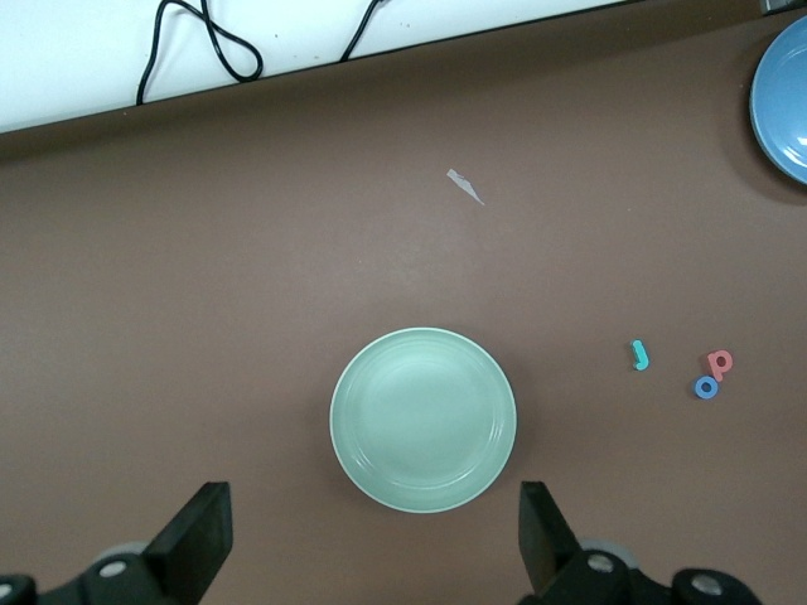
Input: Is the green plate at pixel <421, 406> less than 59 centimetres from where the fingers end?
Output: Yes
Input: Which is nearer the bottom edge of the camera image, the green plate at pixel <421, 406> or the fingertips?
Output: The fingertips
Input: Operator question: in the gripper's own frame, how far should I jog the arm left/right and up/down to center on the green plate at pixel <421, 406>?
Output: Right: 2.5 centimetres, down: 7.9 centimetres
